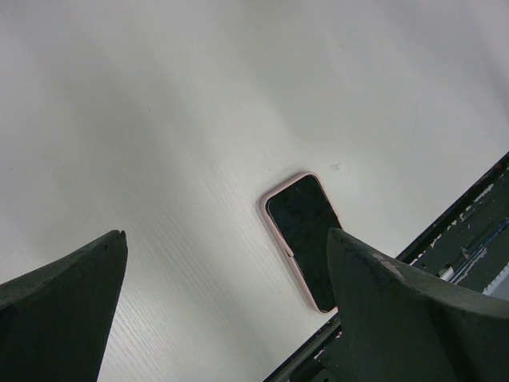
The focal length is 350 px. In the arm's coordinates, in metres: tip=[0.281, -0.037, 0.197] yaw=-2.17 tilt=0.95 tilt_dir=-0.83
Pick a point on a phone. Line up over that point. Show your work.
Phone: pixel (298, 212)
Spot straight below the gripper: (166, 218)
Offset right in the image ≈ 0.138 m
Offset up in the image ≈ 0.005 m
Image right, in the arm's axes = (cos(yaw), sin(yaw)) = (cos(-2.17), sin(-2.17)) = (-0.564, -0.826)
Image up, in the arm's axes = (-sin(yaw), cos(yaw)) = (0.826, -0.564)
Move = offset right · image right + offset up · image up = 0.138 · (-0.564, -0.826) + 0.005 · (0.826, -0.564) = (-0.074, -0.117) m
Goal = tip + move = (0.281, -0.037) + (-0.074, -0.117) = (0.207, -0.154) m
Length of the move = √((-0.074)² + (-0.117)²) = 0.138 m
Lined up already (within 0.02 m)? 0.138 ≥ 0.02, so no
